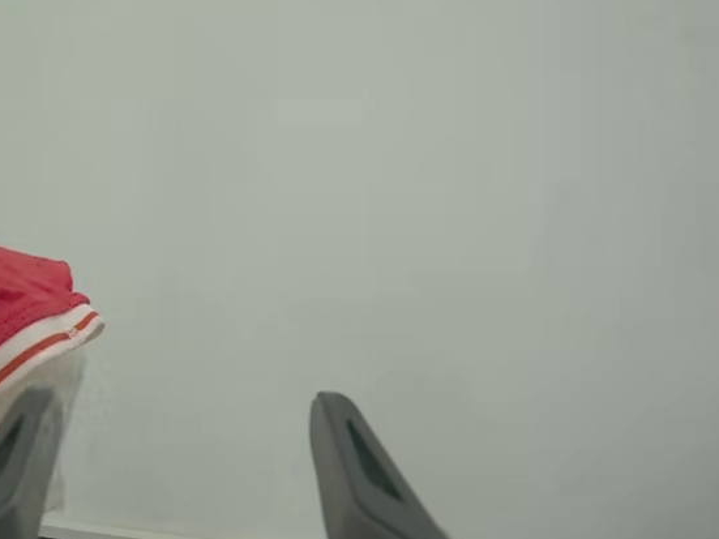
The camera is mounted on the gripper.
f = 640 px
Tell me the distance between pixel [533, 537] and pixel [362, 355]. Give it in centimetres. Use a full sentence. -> The distance separating pixel [533, 537] and pixel [362, 355] is roughly 27.0 cm.
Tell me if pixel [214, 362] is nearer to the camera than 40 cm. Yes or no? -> no
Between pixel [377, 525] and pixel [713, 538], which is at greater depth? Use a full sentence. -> Of pixel [377, 525] and pixel [713, 538], the one with the larger depth is pixel [713, 538].
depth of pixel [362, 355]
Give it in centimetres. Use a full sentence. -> The distance between the lens and pixel [362, 355] is 67.8 cm.
